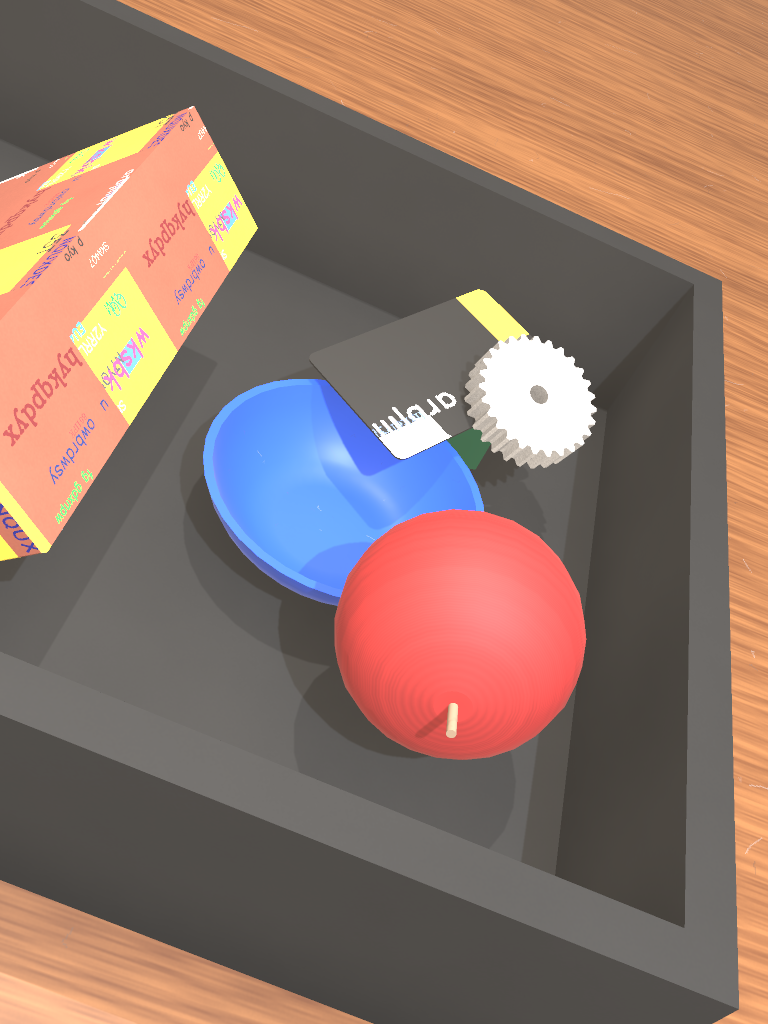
**Question:** Taking 0.26 metres as the threshold, is the card at 417,371 beyond it from the camera?
**Answer:** yes

**Question:** Which of these two is further from the camera: the gear at 530,401, the surface at 123,393? Reply in plain English.
**Answer:** Of the gear at 530,401 and the surface at 123,393, the more distant from the viewpoint is the gear at 530,401.

**Question:** Tell me the distance from the viewpoint to the surface at 90,356. Reply in plain English.
**Answer:** The surface at 90,356 is at a depth of 0.274 metres.

**Question:** Looking at this photo, is the surface at 423,809 farther from the camera than the bowl at 318,484?
**Answer:** no

**Question:** How far does the camera sit from the surface at 524,551? Reply in plain English.
**Answer:** Along the camera's viewing axis, the surface at 524,551 is 0.270 metres out.

